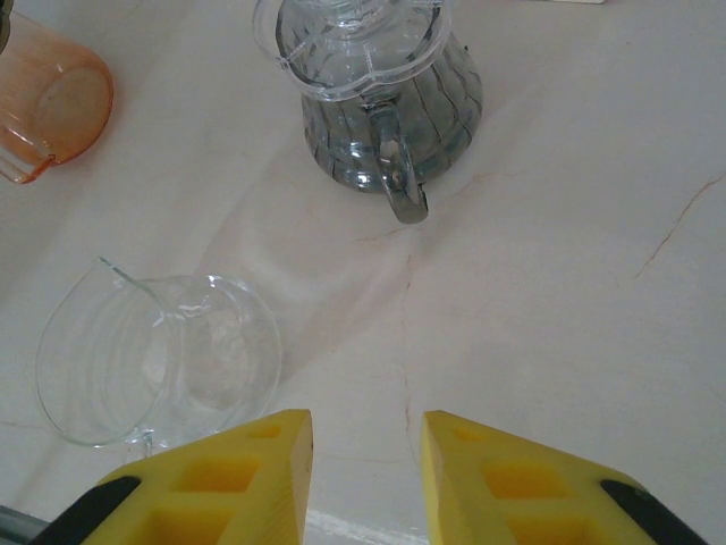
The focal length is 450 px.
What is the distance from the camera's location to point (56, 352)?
12.84 inches

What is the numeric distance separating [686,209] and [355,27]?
0.642 feet

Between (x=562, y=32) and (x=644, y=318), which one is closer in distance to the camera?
(x=644, y=318)

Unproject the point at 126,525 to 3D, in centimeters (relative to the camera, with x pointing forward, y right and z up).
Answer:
(5.4, -2.8, -3.1)

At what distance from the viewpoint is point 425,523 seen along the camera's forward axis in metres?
0.240

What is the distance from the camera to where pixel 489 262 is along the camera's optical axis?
257mm

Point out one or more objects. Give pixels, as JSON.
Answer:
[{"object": "grey glass jug", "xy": [386, 125]}, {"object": "clear glass cup", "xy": [159, 358]}]

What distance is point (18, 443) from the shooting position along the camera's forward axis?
320mm

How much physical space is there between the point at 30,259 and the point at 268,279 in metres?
0.211

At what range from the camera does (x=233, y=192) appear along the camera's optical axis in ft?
1.025

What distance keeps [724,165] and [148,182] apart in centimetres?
36.8

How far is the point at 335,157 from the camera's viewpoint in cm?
25.6

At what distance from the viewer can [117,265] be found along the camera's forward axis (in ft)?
1.073

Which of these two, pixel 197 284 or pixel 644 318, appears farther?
pixel 197 284

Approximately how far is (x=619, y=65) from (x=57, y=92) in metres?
0.424

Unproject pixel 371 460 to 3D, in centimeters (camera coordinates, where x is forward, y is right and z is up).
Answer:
(25.3, 0.6, -10.7)

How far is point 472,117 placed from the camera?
0.249 m

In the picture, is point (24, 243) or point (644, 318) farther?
point (24, 243)
